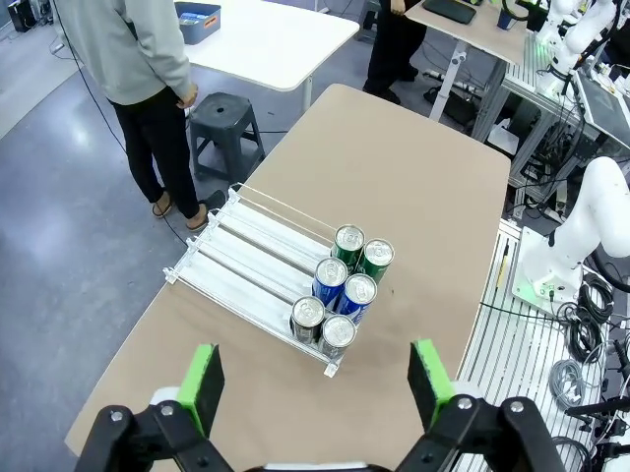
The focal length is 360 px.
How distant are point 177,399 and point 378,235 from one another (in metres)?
0.694

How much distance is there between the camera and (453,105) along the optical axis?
2.434 metres

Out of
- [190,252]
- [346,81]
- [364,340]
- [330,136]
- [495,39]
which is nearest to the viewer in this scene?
[364,340]

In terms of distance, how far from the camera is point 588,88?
4.820 feet

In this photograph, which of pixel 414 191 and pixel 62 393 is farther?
pixel 62 393

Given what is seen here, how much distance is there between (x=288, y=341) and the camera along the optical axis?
63.0 cm

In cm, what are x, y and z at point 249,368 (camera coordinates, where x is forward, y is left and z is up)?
(60.8, 12.1, -23.6)

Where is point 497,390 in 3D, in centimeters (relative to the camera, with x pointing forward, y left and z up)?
(73.0, -44.2, -37.1)

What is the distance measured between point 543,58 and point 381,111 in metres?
1.577

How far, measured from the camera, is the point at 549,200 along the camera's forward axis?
2019 mm

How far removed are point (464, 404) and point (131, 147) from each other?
5.108ft

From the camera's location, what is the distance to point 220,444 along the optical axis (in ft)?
1.749

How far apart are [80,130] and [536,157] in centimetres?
311.6

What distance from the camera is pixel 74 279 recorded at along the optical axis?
155.7cm

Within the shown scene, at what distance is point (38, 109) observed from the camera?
223.4 centimetres

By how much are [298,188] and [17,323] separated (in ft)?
5.810

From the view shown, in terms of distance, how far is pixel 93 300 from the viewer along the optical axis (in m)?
1.518

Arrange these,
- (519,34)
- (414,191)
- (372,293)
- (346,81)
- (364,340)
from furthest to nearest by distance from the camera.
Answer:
(346,81) > (519,34) > (414,191) > (364,340) > (372,293)

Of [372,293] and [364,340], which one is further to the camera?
[364,340]

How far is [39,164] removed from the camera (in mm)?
1927

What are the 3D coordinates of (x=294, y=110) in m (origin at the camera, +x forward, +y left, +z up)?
(2.302, 0.146, 0.872)

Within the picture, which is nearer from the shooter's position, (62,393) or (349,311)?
(349,311)

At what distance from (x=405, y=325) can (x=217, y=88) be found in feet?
7.608
